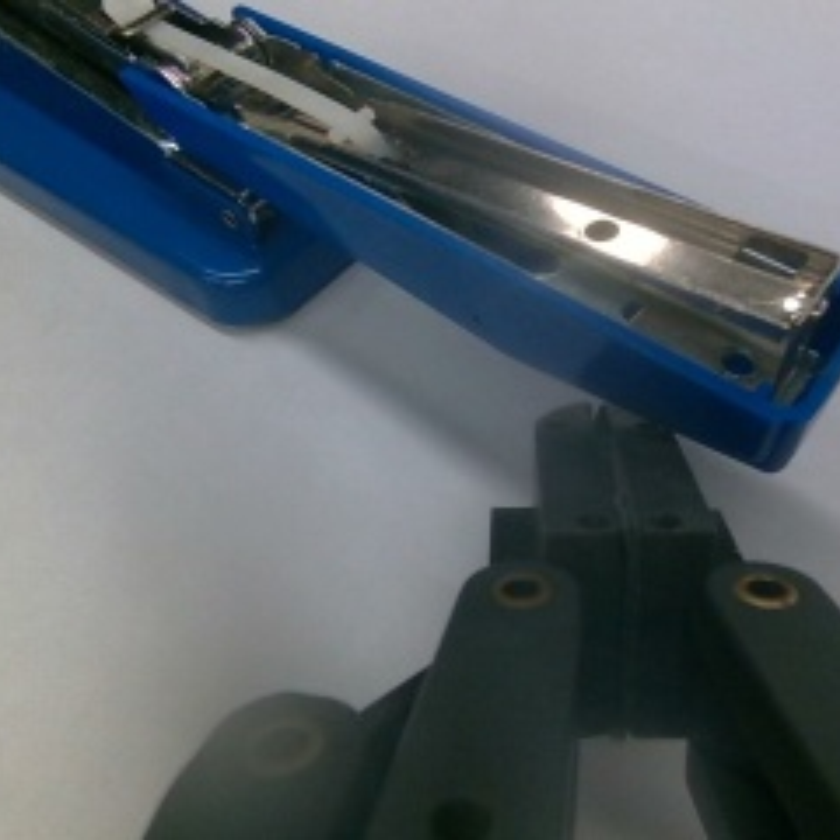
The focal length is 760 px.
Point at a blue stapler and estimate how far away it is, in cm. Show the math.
Location: (232, 152)
Opposite edges: (270, 321), (377, 63)
Apparent span = sqrt((377 - 270)**2 + (321 - 63)**2) = 279 px
Actual span ~ 4.5 cm
Distance from the camera = focal length * actual span / apparent span = 760 * 4.5 / 279 = 12.3 cm
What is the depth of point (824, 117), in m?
0.165
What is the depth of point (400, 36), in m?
0.178
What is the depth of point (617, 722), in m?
0.076
